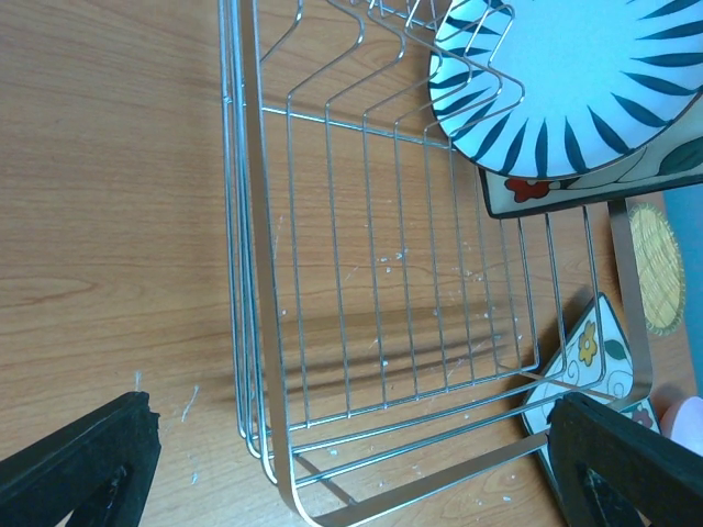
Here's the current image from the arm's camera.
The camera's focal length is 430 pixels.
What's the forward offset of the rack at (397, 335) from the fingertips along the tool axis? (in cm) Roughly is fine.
about 21 centimeters
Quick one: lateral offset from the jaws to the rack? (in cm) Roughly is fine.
3 centimeters right
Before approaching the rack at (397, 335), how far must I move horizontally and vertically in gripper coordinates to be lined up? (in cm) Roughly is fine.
3 centimeters right, 12 centimeters down
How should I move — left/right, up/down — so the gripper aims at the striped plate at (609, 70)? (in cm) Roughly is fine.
18 centimeters right, 7 centimeters up
